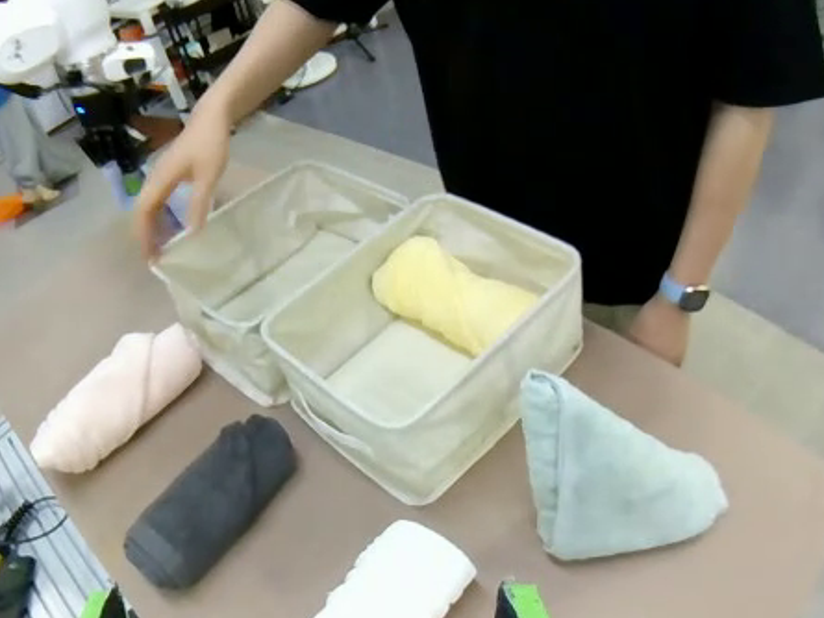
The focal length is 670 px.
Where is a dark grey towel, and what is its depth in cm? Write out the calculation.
Position in the image: (221, 491)
Opposite edges: (144, 575), (282, 428)
Size in the image = √((282 - 144)² + (575 - 428)²) = 202 px
True size ≈ 20.8 cm
Depth = focal length · true size / size in the image = 670 · 20.8 / 202 = 69.0 cm
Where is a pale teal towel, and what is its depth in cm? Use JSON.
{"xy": [617, 491], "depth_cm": 51.4}
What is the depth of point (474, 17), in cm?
60.3
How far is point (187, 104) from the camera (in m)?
3.183
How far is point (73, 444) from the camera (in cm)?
75.6
